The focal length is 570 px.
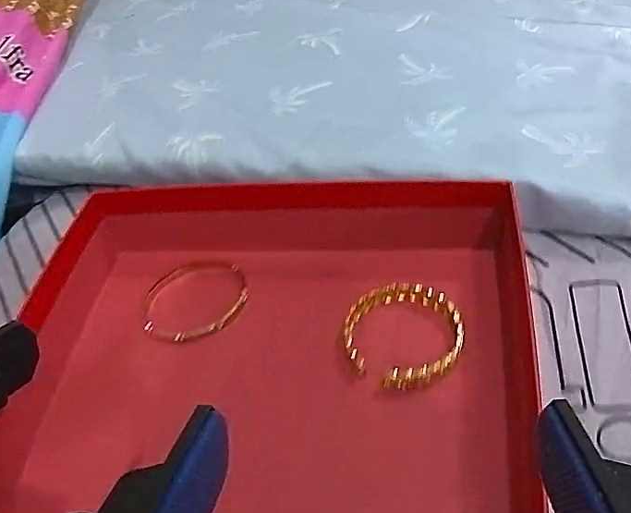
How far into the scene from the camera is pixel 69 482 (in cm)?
24.2

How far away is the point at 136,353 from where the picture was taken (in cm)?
29.3

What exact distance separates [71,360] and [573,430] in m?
0.273

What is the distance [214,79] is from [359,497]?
323 millimetres

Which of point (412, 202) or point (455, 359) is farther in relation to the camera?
point (412, 202)

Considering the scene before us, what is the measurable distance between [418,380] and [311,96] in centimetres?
21.5

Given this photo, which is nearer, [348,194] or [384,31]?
[348,194]

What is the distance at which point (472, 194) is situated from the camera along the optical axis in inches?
11.03

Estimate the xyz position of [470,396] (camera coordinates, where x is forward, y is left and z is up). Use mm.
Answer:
(243, -68, -62)

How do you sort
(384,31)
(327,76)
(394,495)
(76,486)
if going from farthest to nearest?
(384,31) > (327,76) > (76,486) > (394,495)

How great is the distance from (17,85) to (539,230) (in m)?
0.467

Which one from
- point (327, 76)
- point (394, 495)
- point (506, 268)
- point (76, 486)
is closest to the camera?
point (394, 495)

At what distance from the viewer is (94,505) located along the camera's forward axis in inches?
9.14

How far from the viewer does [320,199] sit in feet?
0.981

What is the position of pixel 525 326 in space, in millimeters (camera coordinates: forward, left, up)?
(214, -82, -28)

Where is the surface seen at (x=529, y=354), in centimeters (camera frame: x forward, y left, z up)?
(20.2, -8.0, -3.7)

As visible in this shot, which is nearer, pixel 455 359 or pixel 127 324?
pixel 455 359

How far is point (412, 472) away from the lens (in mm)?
222

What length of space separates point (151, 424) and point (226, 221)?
0.394 feet

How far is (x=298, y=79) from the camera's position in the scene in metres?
0.400

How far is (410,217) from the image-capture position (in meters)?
0.297

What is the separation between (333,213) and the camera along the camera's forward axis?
11.95 inches

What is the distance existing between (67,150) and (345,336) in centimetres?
25.9
